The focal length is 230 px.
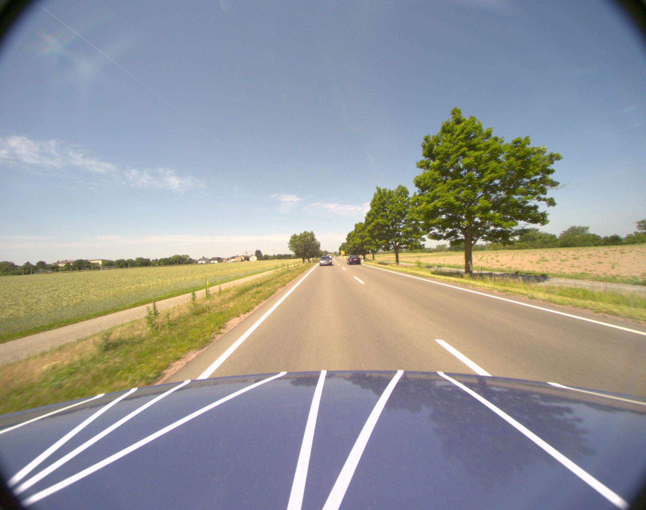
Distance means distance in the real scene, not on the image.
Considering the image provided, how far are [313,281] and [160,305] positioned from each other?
9604mm

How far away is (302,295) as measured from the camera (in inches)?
372

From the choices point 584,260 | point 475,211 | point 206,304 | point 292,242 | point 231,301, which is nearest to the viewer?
point 206,304

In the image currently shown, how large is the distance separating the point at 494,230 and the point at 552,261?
26342 mm

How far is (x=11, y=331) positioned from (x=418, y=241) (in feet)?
100

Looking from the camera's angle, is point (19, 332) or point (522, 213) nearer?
point (19, 332)

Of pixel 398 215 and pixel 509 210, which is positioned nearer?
pixel 509 210

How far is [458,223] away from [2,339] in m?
21.0

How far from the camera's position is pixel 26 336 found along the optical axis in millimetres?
8637

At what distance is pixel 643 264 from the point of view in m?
22.0

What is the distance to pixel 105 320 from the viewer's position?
10.9 metres

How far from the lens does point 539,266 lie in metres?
25.1

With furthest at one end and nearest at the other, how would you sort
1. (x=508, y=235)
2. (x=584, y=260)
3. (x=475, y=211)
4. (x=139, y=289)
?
1. (x=584, y=260)
2. (x=139, y=289)
3. (x=508, y=235)
4. (x=475, y=211)

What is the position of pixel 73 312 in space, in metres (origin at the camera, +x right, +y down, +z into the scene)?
(-12.39, 2.70, 11.19)

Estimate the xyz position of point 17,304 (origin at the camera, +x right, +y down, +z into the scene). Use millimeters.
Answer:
(-15708, 2414, 11615)

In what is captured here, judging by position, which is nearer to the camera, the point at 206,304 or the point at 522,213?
the point at 206,304

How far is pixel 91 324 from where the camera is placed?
10.2m

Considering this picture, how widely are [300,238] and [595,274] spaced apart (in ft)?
142

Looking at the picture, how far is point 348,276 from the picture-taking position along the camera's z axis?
17.1m

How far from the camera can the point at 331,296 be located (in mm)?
9074

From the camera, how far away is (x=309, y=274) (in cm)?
1971

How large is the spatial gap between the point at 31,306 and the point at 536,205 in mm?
27920

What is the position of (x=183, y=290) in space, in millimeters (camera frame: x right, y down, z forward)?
(-11790, 2796, 18936)
